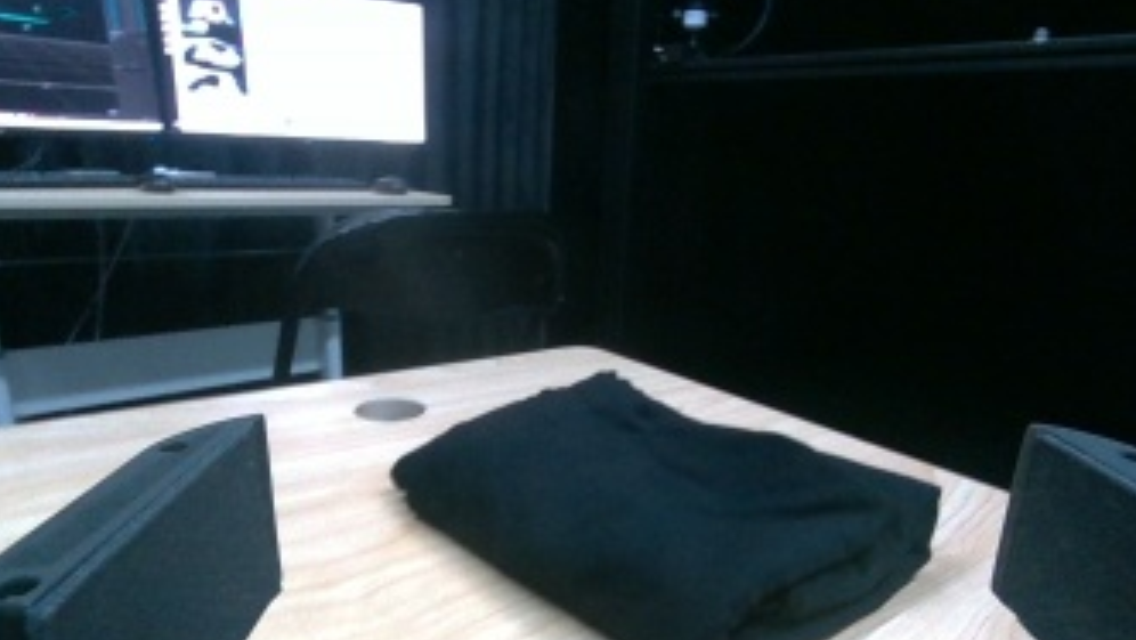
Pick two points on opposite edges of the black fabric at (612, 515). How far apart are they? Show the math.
Real size ≈ 22.4 cm
Edges: (419, 449), (878, 608)
Size in pixels = sqrt((878 - 419)^2 + (608 - 449)^2) = 486 px
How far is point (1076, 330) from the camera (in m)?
0.974
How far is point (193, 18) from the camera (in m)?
1.611
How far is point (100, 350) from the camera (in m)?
1.703
